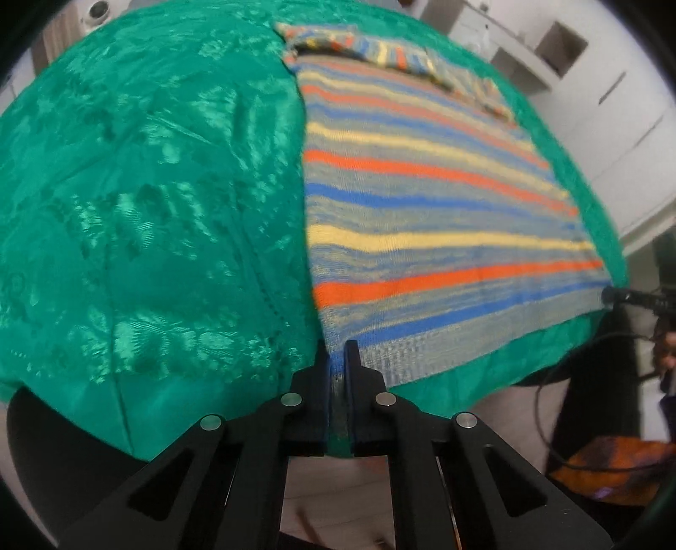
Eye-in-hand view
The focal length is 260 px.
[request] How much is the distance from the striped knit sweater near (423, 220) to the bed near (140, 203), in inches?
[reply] That's roughly 6.4 in.
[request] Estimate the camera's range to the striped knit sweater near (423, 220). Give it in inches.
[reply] That's 5.7 in.
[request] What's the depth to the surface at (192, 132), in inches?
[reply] Roughly 5.1 in from the viewpoint.
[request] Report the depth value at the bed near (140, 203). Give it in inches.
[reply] Approximately 4.3 in.
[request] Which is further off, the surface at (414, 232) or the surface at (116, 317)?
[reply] The surface at (414, 232) sits farther back.
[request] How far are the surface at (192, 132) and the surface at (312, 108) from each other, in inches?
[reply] About 3.2 in apart.
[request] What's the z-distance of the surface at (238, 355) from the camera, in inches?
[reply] 4.3 in, roughly.
